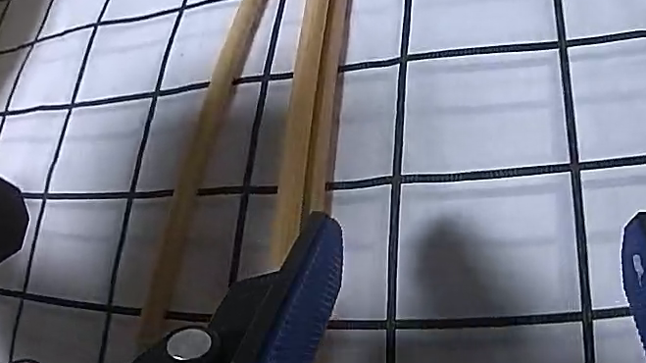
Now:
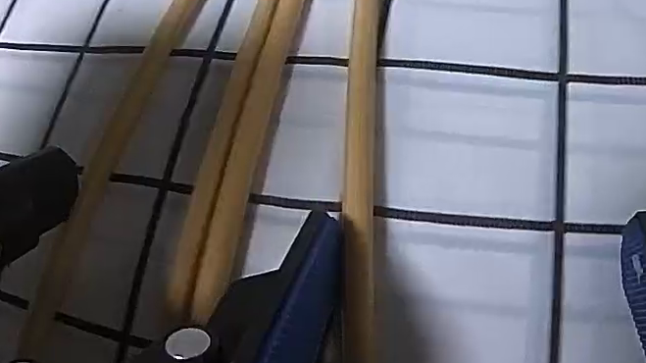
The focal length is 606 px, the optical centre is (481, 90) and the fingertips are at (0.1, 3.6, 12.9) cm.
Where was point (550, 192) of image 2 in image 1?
[564, 140]
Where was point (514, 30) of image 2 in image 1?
[515, 12]
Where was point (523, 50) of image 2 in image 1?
[526, 27]
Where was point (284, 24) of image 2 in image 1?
[333, 39]
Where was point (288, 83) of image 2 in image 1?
[342, 88]
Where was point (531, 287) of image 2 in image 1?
[558, 220]
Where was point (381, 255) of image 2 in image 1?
[430, 215]
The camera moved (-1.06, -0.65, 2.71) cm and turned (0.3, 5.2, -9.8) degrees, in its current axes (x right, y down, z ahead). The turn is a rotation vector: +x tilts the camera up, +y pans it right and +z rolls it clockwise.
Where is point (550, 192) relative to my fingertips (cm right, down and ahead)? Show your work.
Same point in image 1: (564, 140)
Lens distortion: small
Without the rotation = (564, 140) rotated by (-0.3, -5.2, 9.8) degrees = (499, 151)
Shift in x = 499 - 550 = -51 px
Pixels from centre = 499 - 481 = 18 px
Depth = (focal length · move right - pixels from centre · move ahead) / shift = (606 · (-1.06) - 18 · 2.71) / (-51) = (-642.36 - 48.78) / (-51) = -691.14 / (-51) = 13.6 cm
Right of the camera = (x - centre x) · depth / focal length = (550 - 481) · 13.6 / 606 = 1.5 cm
Down from the camera = (y - centre y) · depth / focal length = (192 - 90) · 13.6 / 606 = 2.3 cm
From the fingertips = (right, down, depth) - fingertips = (1.5, 2.3, 13.6) - (0.1, 3.6, 12.9) = (1.4, -1.3, 0.7) cm
Is that point where the fingertips would close? maybe
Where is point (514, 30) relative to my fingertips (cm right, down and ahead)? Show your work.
Same point in image 1: (515, 12)
Lens distortion: small
Without the rotation = (515, 12) rotated by (-0.3, -5.2, 9.8) degrees = (473, 18)
Shift in x = 473 - 514 = -41 px
Pixels from centre = 473 - 481 = -8 px
Depth = (focal length · move right - pixels from centre · move ahead) / shift = (606 · (-1.06) - (-8) · 2.71) / (-41) = (-642.36 - (-21.68)) / (-41) = -620.68 / (-41) = 15.1 cm
Right of the camera = (x - centre x) · depth / focal length = (514 - 481) · 15.1 / 606 = 0.8 cm
Down from the camera = (y - centre y) · depth / focal length = (30 - 90) · 15.1 / 606 = -1.5 cm
From the fingertips = (right, down, depth) - fingertips = (0.8, -1.5, 15.1) - (0.1, 3.6, 12.9) = (0.7, -5.1, 2.2) cm
Is that point where the fingertips would close? no
